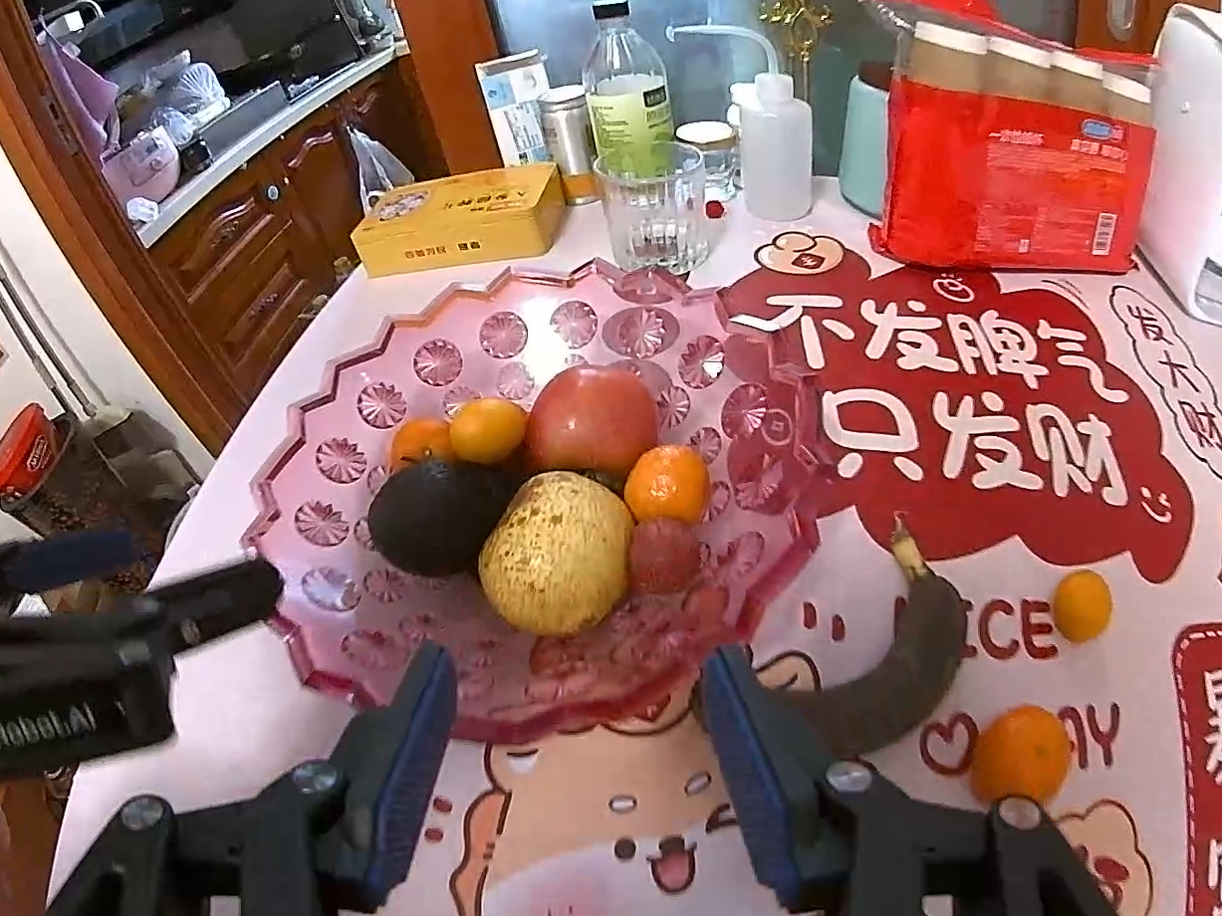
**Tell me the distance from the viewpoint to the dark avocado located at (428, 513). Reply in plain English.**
The z-distance from the camera to the dark avocado located at (428, 513) is 26.9 centimeters.

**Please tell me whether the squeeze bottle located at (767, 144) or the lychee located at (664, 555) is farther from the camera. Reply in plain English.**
Comparing the lychee located at (664, 555) and the squeeze bottle located at (767, 144), the more distant object is the squeeze bottle.

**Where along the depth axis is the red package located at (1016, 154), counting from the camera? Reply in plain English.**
The z-distance from the camera to the red package located at (1016, 154) is 30.6 centimeters.

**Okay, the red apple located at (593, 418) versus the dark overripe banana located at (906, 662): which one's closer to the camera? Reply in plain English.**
Of the two, the red apple located at (593, 418) and the dark overripe banana located at (906, 662), the one nearest the camera is the dark overripe banana.

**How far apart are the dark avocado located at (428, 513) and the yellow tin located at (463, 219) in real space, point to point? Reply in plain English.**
From the dark avocado located at (428, 513) to the yellow tin located at (463, 219) it is 31.8 centimeters.

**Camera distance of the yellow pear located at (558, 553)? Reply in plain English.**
The camera sees the yellow pear located at (558, 553) at a depth of 23.4 centimeters.

